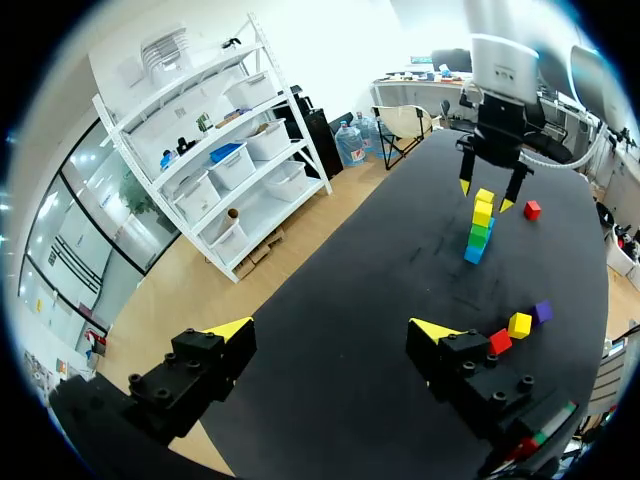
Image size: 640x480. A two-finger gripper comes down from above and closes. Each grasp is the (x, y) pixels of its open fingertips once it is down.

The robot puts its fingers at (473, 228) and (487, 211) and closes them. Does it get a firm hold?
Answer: No

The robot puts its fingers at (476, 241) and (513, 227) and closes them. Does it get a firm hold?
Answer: No

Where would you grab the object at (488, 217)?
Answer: [[466, 215], [494, 224]]

